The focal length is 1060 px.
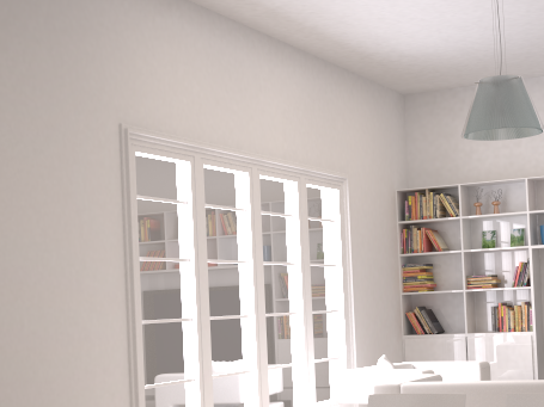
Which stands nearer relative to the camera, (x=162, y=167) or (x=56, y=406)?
(x=56, y=406)

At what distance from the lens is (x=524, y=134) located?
5967 millimetres

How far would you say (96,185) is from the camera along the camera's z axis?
6.37 m

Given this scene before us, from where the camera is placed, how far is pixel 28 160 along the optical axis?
5869 mm

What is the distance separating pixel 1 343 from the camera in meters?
5.55

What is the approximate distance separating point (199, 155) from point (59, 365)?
6.72 ft

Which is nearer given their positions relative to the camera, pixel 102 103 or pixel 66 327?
pixel 66 327

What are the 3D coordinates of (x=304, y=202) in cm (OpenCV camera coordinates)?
(27, -1, 878)

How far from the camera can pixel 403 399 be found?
4831 mm

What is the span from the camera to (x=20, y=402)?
563 cm

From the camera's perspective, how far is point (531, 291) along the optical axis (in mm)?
9877

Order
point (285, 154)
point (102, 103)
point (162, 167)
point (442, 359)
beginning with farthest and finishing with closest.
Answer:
1. point (442, 359)
2. point (285, 154)
3. point (162, 167)
4. point (102, 103)

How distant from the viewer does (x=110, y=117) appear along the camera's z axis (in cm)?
656

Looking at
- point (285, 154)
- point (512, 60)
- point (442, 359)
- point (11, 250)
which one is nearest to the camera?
point (11, 250)

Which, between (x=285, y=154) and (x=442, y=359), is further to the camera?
(x=442, y=359)

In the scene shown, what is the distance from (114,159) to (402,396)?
8.50ft

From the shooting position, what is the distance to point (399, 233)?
417 inches

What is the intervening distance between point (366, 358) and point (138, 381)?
359cm

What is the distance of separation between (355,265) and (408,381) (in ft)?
10.1

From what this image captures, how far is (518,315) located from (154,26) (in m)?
4.80

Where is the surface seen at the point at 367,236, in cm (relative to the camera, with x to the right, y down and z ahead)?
(90, 31, 989)

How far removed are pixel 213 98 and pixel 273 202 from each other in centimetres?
114

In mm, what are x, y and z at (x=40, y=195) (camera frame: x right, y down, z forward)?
(-1271, -41, 5927)
